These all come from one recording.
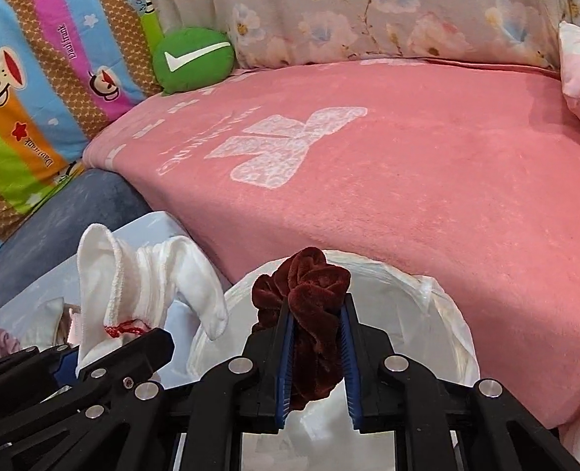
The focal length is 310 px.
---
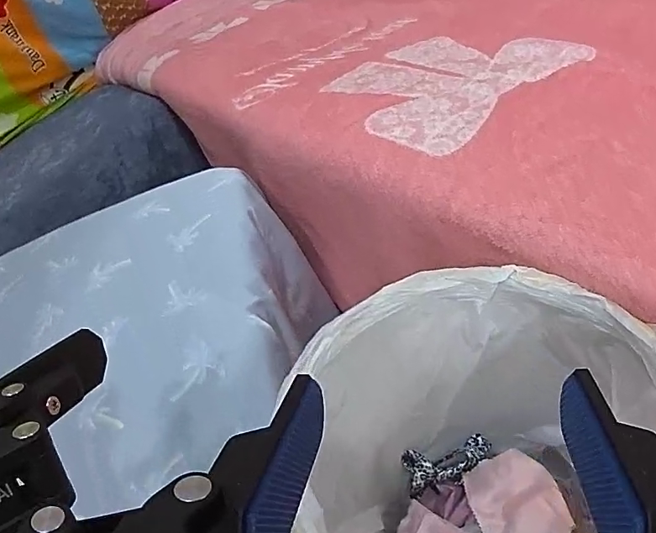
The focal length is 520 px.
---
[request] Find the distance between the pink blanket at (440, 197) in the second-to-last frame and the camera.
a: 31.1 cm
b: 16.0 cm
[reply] a
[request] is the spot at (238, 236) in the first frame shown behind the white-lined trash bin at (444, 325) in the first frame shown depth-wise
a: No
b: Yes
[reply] b
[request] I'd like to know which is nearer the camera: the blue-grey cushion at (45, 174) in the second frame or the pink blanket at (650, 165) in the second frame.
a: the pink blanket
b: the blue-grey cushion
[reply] a
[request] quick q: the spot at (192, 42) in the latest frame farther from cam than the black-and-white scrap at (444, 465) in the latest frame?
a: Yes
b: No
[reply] a
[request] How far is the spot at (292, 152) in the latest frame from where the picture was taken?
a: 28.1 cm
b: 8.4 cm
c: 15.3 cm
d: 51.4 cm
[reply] d
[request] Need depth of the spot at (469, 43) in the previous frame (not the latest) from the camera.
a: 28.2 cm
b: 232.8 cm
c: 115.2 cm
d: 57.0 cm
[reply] d
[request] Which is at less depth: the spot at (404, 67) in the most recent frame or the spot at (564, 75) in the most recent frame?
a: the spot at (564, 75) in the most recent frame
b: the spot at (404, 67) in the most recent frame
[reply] a
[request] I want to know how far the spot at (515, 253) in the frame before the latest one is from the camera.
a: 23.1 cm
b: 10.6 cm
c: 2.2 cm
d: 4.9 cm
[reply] a
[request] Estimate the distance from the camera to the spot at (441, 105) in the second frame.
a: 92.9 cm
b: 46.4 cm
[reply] b
